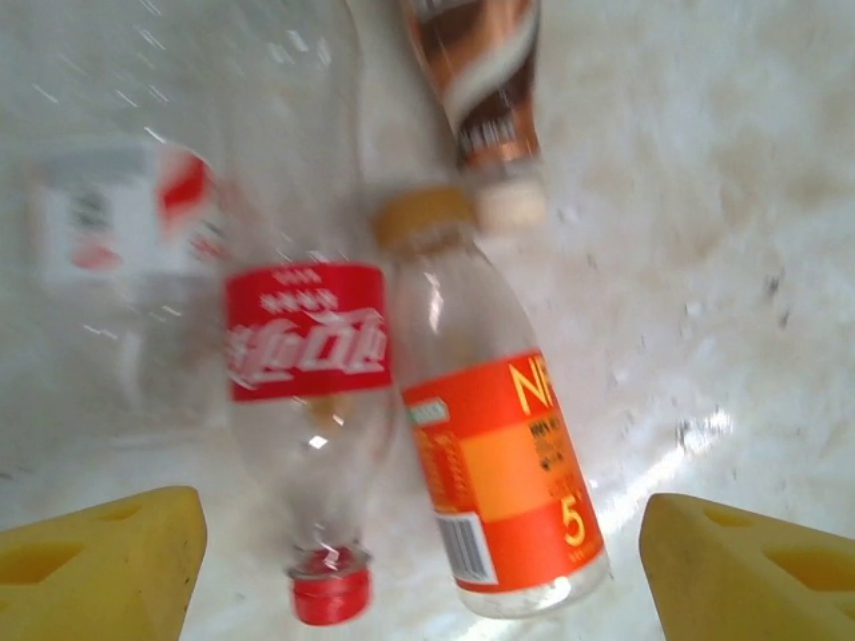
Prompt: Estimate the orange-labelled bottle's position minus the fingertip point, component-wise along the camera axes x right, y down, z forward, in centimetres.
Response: (2.8, 1.6, 8.4)

